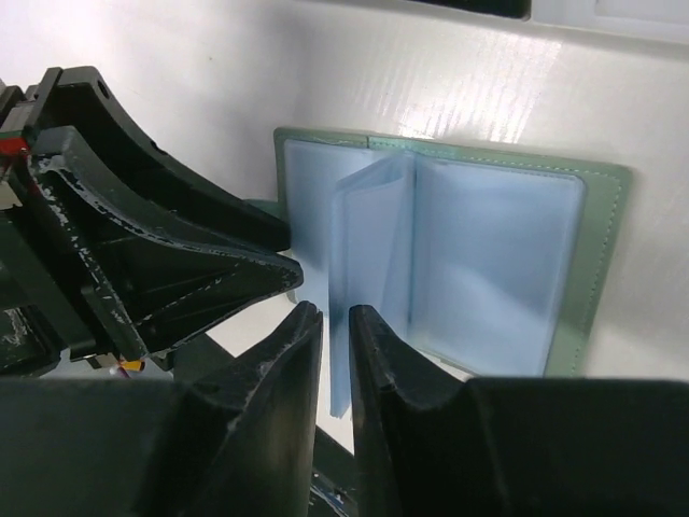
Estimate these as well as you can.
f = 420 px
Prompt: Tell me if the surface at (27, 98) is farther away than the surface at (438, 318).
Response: no

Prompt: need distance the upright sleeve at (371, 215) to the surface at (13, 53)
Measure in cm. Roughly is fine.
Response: 38

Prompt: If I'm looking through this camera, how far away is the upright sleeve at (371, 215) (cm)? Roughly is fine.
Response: 15

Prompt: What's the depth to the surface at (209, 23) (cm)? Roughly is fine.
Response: 21

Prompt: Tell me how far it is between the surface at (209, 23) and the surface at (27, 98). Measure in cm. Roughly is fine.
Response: 10

